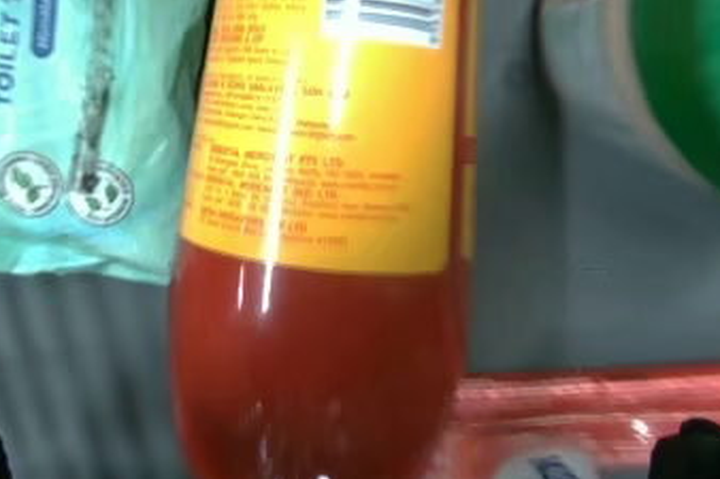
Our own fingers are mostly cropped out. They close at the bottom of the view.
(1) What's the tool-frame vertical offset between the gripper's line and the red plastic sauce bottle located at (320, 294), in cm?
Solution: Around 1.0 cm up, I think.
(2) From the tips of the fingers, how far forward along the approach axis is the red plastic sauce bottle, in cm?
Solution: About 2.5 cm.
